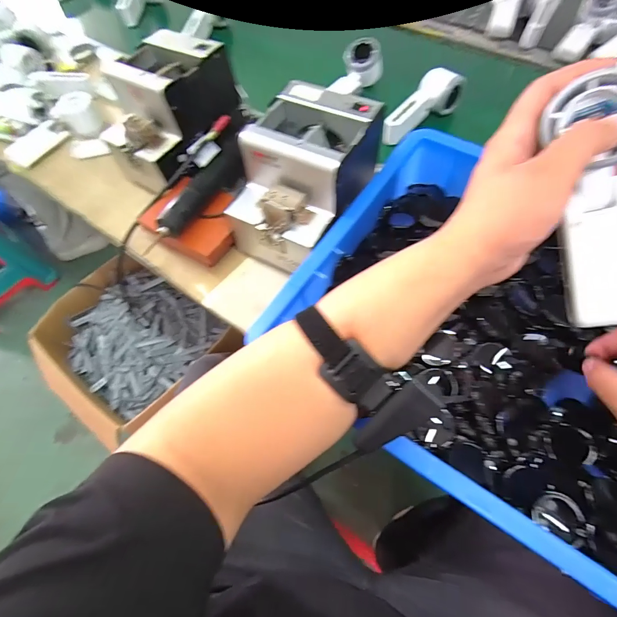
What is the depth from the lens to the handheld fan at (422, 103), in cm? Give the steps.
Opposite edges: (455, 72), (388, 146)
Real size across the view ≈ 16.7 cm
Size in pixels = √((455 - 388)² + (146 - 72)²) = 100 px
Focal length ≈ 340 px
Depth = focal length × real size / size in pixels = 340 × 16.7 / 100 = 56.8 cm
